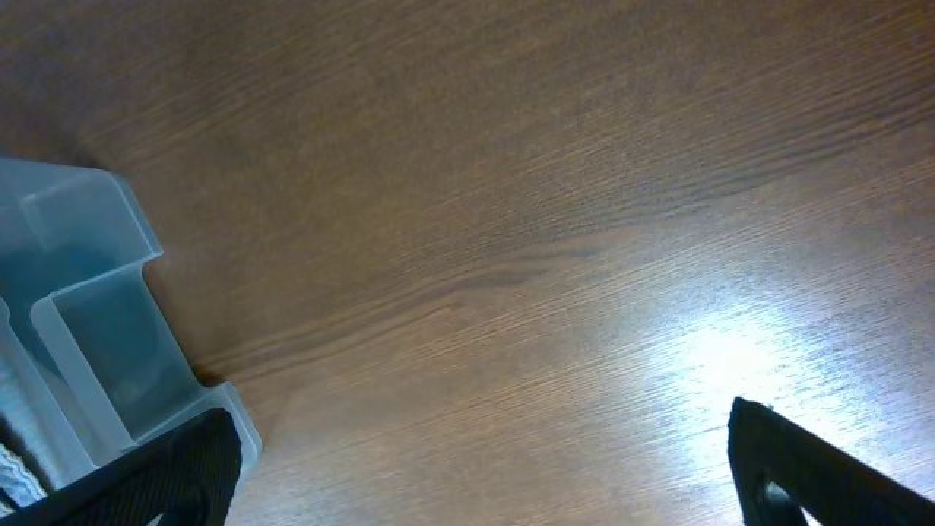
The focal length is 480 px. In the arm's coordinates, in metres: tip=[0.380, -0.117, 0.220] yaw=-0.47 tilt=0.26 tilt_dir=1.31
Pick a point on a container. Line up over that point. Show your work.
Container: at (98, 336)
Where the gripper would land: (483, 254)
Offset right in the picture ≈ -0.229 m
Offset up in the picture ≈ -0.043 m
Picture right, in the arm's axes = (cos(yaw), sin(yaw)) = (cos(-0.47), sin(-0.47)) = (0.892, -0.453)
Picture up, in the arm's axes = (-sin(yaw), cos(yaw)) = (0.453, 0.892)
Move = offset right × picture right + offset up × picture up = -0.229 × (0.892, -0.453) + (-0.043) × (0.453, 0.892) = (-0.224, 0.065) m
Goal = tip + move = (0.380, -0.117) + (-0.224, 0.065) = (0.156, -0.052) m
Length of the move = √((-0.224)² + 0.065²) = 0.233 m
Lined up already (within 0.02 m)? 0.233 ≥ 0.02, so no
